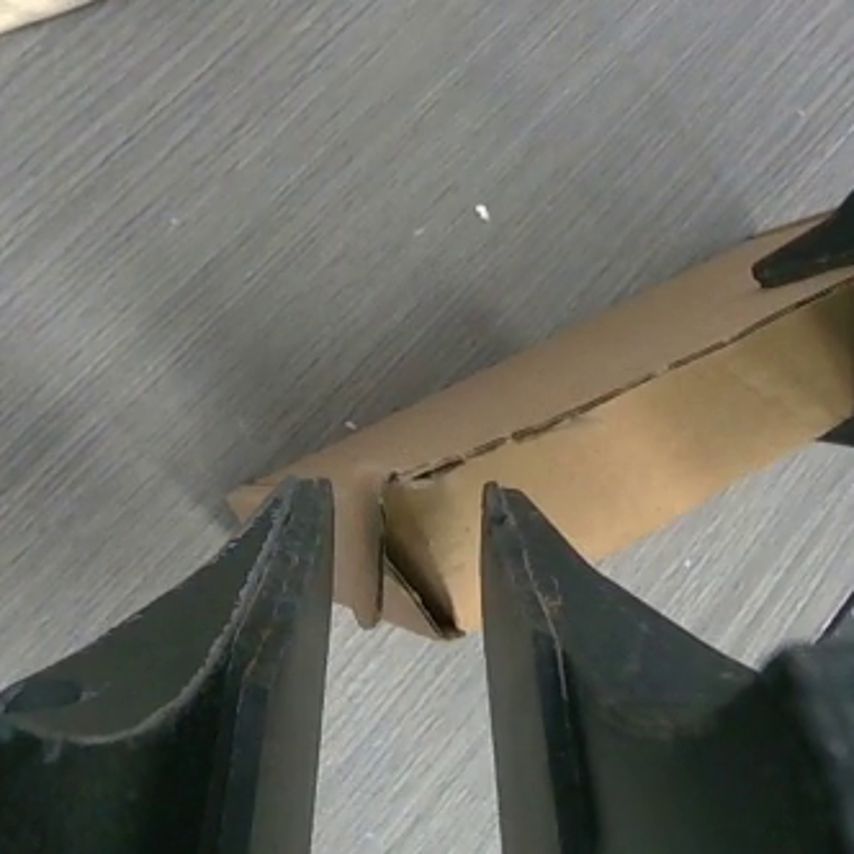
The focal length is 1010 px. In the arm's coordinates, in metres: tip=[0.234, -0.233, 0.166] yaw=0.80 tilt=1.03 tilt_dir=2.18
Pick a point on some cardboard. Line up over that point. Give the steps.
Cardboard: at (708, 376)
Going straight down, the gripper lands at: (374, 499)
Gap right in the picture ≈ 0.061 m
Gap up in the picture ≈ 0.022 m
Picture right, in the arm's axes = (cos(yaw), sin(yaw)) = (cos(0.80), sin(0.80)) = (0.697, 0.717)
Picture up, in the arm's axes = (-sin(yaw), cos(yaw)) = (-0.717, 0.697)
Move = gap right · picture right + gap up · picture up = 0.061 · (0.697, 0.717) + 0.022 · (-0.717, 0.697) = (0.027, 0.059) m
New position = tip + move = (0.234, -0.233) + (0.027, 0.059) = (0.261, -0.174) m
Distance to move = √(0.027² + 0.059²) = 0.065 m
Lined up already (within 0.02 m)? 0.065 ≥ 0.02, so no
